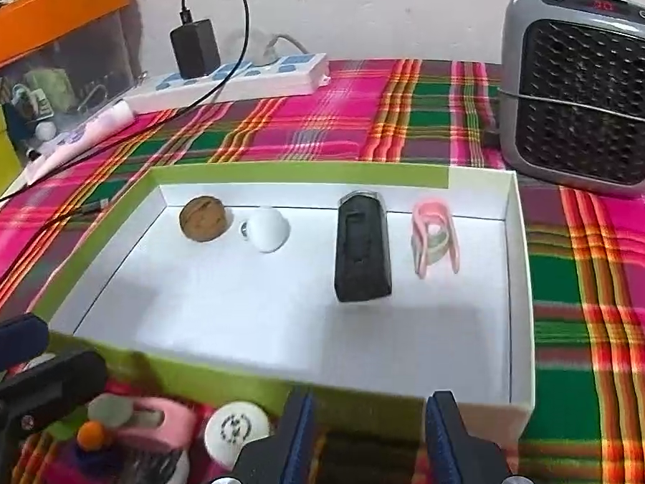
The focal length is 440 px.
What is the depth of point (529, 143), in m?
0.25
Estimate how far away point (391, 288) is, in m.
0.21
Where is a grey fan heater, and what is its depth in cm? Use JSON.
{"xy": [593, 66], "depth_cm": 20.4}
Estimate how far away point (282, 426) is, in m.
0.10
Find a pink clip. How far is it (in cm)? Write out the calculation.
Location: (431, 244)
Edge pixels: (412, 241), (456, 235)
Size in pixels = √((456 - 412)² + (241 - 235)²) = 44 px
Real size ≈ 2.3 cm
Depth = focal length × real size / size in pixels = 440 × 2.3 / 44 = 23.0 cm
